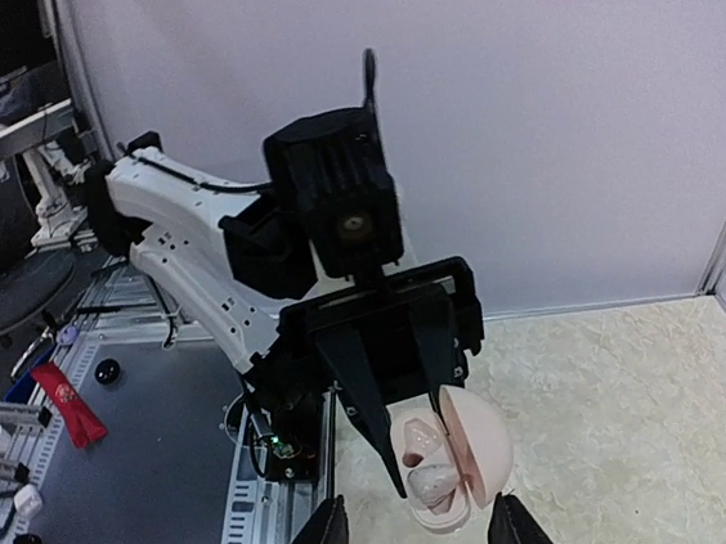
How far is it, along the gripper's heading, from the fingertips to the pale pink charging case at x=476, y=446 (mm)? Just the number.
=> 38
side-to-side offset of the pale pink charging case at x=476, y=446 from fingertips
[mm] Just the number. Count right as positive.
=> +19
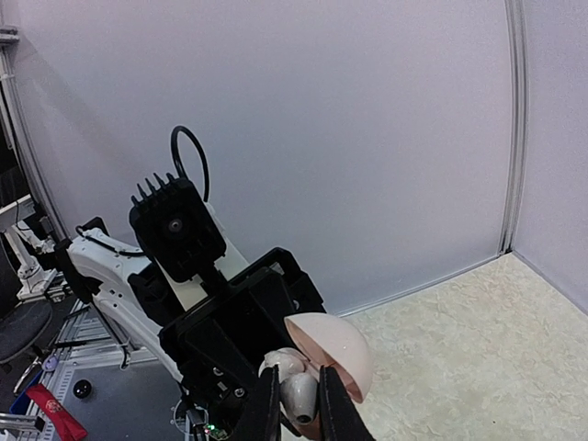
How far is it, along the gripper's heading, from the fingertips to the pale-pink pebble-shaped case at x=325, y=337 (mm)? Just the number.
=> 11
side-to-side offset of the pale-pink pebble-shaped case at x=325, y=337 from fingertips
[mm] Just the number. Count right as positive.
=> +9
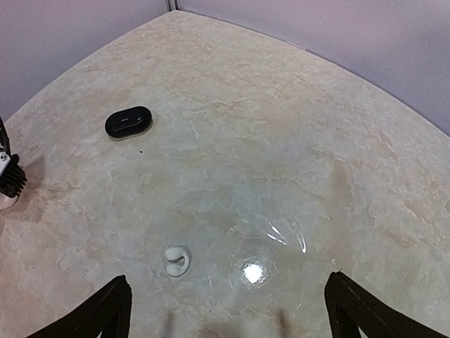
How far is it, along the gripper's heading, from the fingertips to the white earbud at x=174, y=253 (mm)? Just the number.
=> 96
side-to-side offset of the white earbud at x=174, y=253 from fingertips
[mm] Just the number. Positive means right.
=> -49
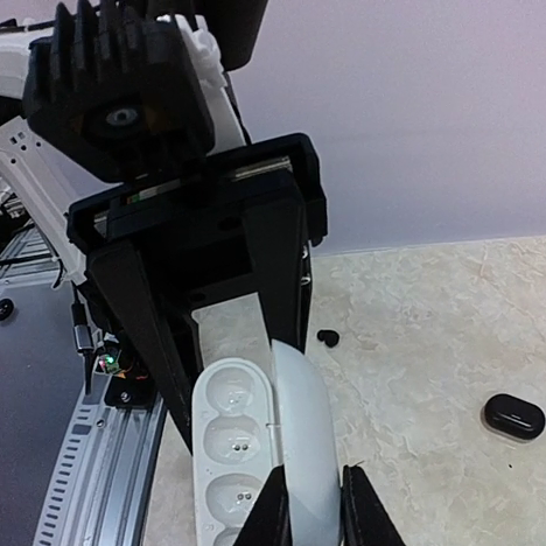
How far is it, along the gripper's heading, from the fingertips to the white charging case at x=254, y=426 (mm)? Just the number.
=> 15
side-to-side offset of the white charging case at x=254, y=426 from fingertips
[mm] Just the number. Count right as positive.
=> -17
